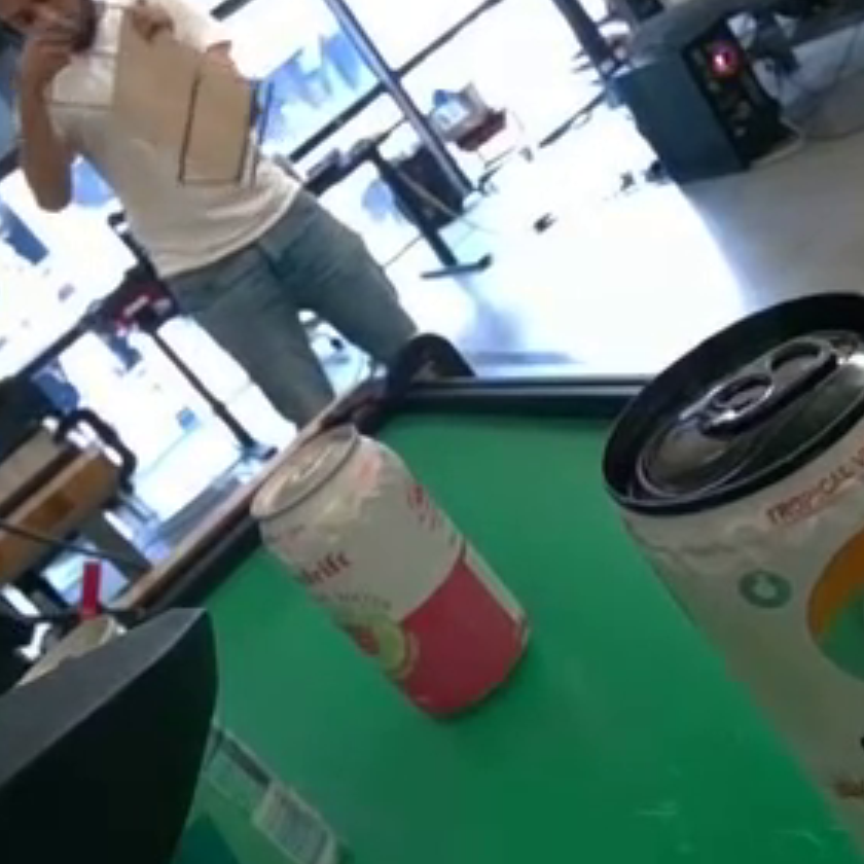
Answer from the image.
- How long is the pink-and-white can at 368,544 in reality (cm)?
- approx. 13.3 centimeters
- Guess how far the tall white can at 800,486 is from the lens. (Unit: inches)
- approx. 6.1 inches
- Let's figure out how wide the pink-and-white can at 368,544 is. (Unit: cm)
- approx. 6.0 centimeters
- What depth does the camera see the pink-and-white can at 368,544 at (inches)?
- approx. 15.6 inches
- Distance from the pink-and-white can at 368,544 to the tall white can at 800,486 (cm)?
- approx. 26.0 centimeters
